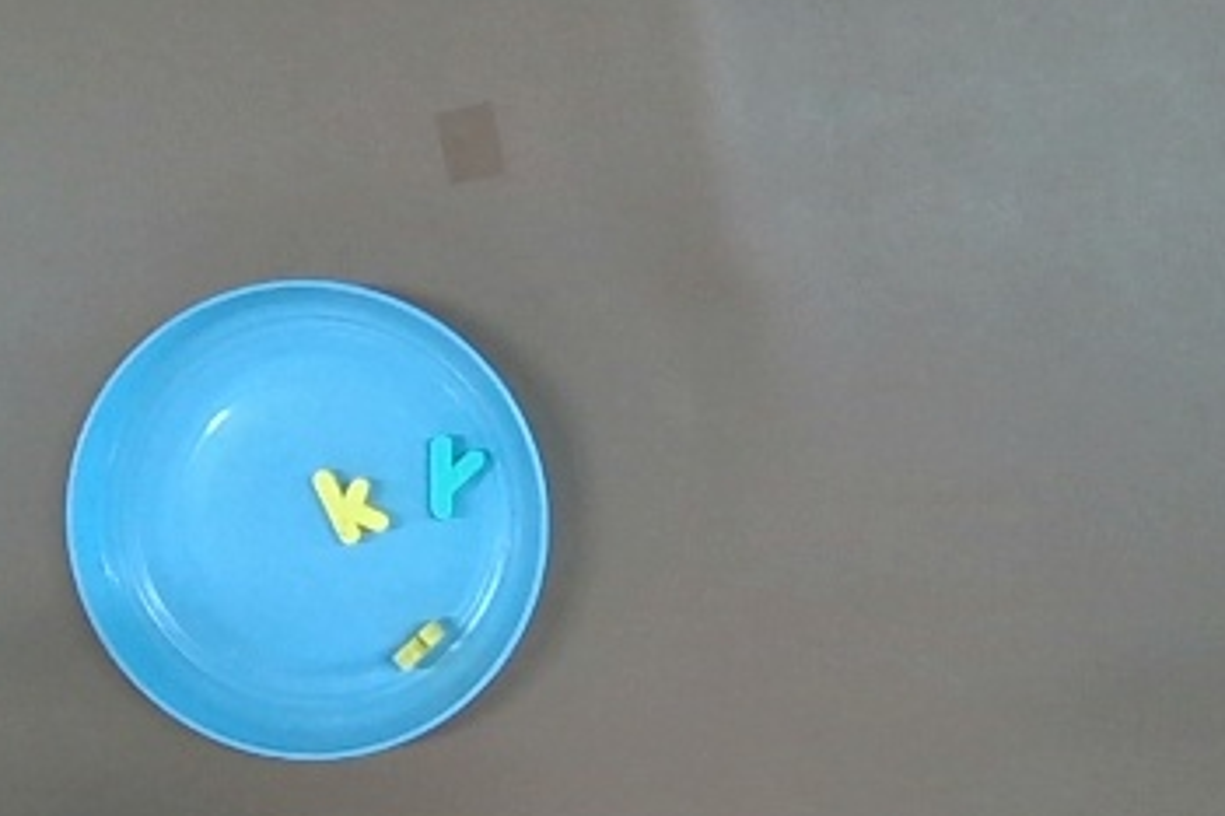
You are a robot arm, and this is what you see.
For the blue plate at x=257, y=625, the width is 19.7 centimetres.
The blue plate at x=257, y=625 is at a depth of 57.6 centimetres.
